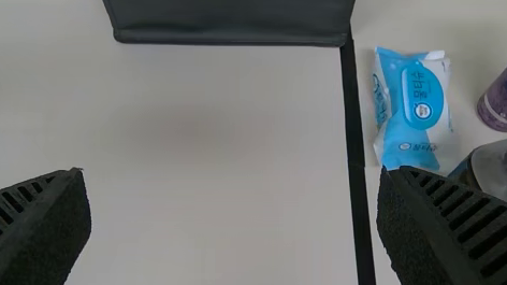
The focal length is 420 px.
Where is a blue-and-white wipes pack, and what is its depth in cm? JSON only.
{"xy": [409, 83], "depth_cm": 44.6}
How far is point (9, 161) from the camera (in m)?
0.471
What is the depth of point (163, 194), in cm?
45.7
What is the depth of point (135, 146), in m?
0.480
